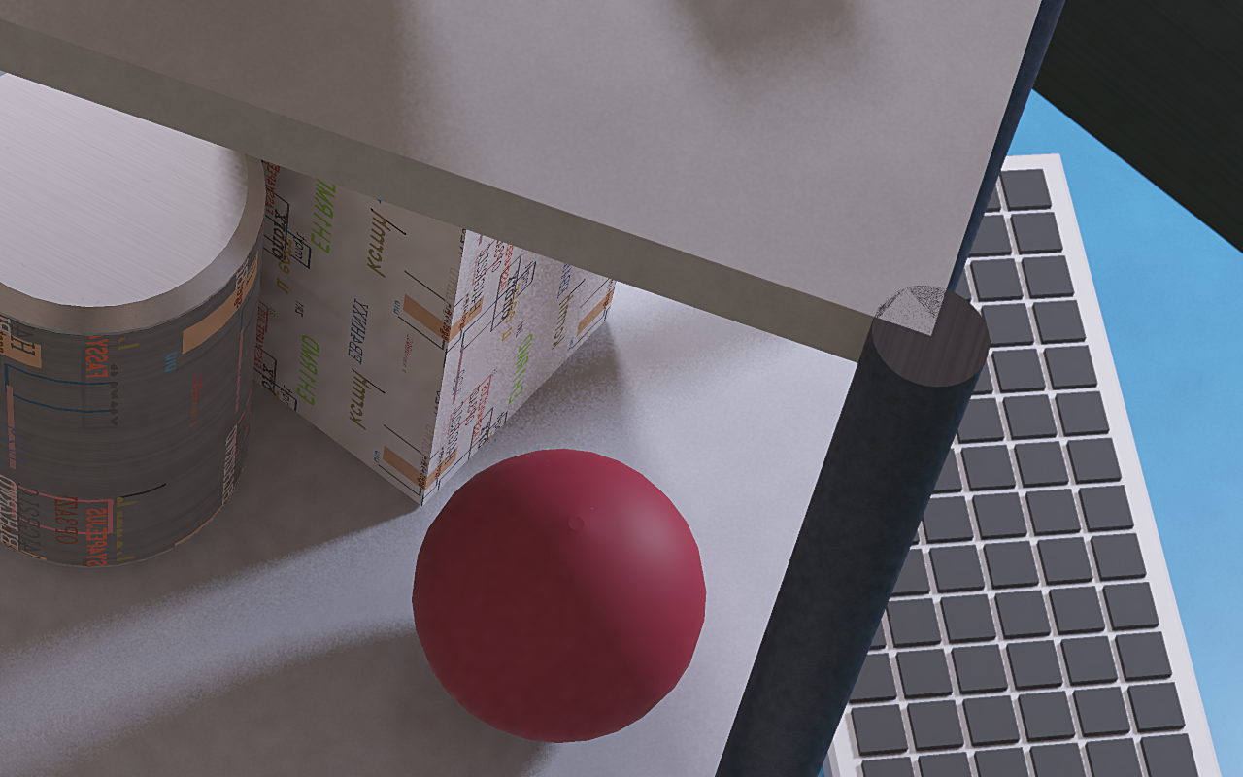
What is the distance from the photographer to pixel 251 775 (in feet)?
2.619

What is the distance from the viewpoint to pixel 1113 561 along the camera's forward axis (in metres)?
1.187

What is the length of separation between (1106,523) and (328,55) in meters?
0.681

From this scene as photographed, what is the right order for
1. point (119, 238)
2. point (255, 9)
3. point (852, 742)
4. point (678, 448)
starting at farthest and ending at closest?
1. point (852, 742)
2. point (678, 448)
3. point (119, 238)
4. point (255, 9)

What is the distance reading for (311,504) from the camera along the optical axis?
83.7 centimetres

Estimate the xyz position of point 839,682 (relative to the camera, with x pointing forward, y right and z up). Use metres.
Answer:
(0.623, 0.039, -0.052)

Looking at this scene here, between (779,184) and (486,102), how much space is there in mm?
48

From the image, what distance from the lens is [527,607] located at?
762mm

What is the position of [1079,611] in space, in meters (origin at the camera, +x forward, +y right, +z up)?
(1.175, 0.154, -0.075)

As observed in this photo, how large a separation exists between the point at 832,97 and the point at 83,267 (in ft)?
0.741

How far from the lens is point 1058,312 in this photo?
1.238 m

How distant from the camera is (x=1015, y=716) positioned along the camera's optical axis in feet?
3.775

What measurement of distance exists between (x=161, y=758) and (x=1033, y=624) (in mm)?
444

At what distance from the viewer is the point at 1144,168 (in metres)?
1.496

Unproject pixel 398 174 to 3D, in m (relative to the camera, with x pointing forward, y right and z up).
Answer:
(0.551, -0.035, 0.034)

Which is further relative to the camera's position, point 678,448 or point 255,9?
point 678,448

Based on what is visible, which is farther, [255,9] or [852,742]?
[852,742]

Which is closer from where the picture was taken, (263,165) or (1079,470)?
(263,165)

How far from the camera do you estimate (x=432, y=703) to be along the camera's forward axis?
81.4 centimetres

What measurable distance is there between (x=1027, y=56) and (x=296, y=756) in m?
0.235

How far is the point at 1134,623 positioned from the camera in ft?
3.855

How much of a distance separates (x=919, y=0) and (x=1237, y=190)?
35.82 inches

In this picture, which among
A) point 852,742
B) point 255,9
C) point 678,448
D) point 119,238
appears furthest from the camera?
point 852,742
